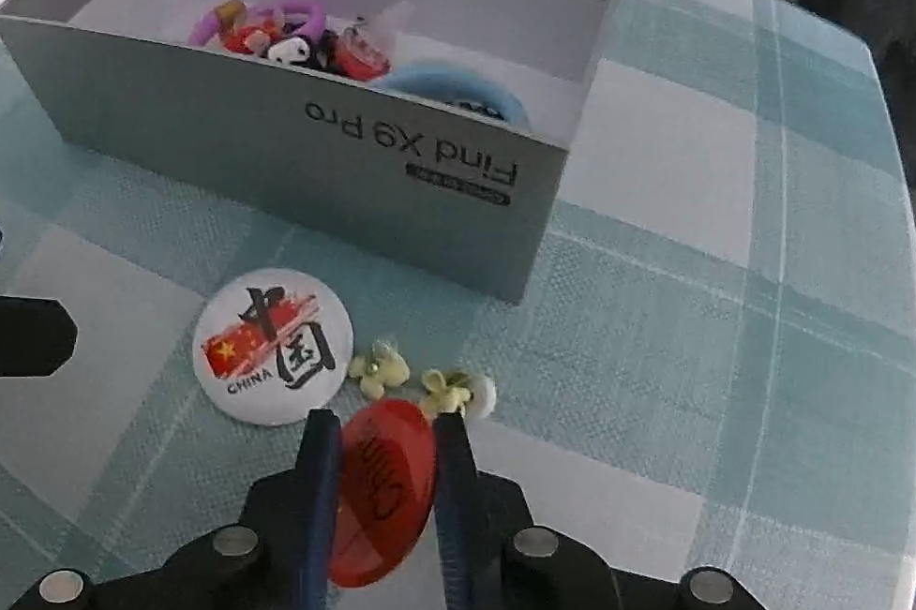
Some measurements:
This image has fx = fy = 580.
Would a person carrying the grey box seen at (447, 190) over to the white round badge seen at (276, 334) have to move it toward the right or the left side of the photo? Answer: left
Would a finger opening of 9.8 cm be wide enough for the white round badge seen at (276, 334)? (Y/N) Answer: Y
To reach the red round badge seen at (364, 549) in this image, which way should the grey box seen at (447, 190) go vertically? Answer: down
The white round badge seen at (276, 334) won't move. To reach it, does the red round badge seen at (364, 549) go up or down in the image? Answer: up
